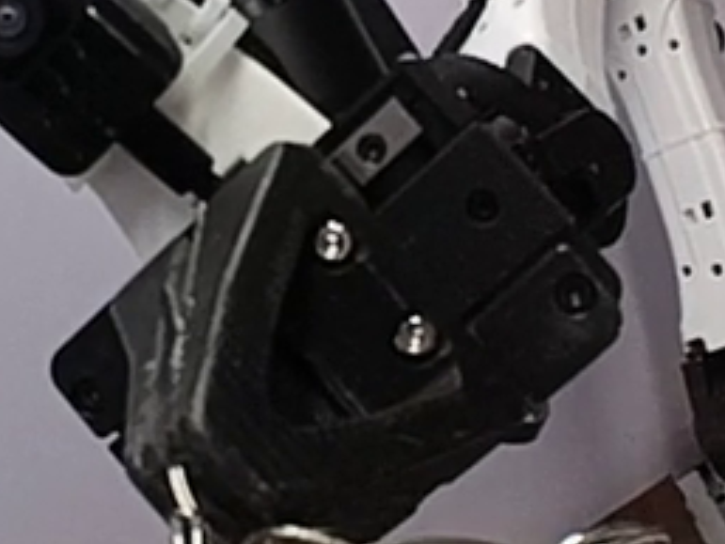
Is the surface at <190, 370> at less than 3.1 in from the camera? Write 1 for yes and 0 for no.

0

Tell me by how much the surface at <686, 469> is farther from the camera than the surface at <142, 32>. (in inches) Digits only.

20.3

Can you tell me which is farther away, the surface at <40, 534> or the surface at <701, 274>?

surface at <40, 534>

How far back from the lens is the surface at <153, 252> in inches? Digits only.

7.8

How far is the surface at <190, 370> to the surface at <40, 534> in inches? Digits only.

28.3

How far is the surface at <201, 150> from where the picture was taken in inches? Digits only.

7.5

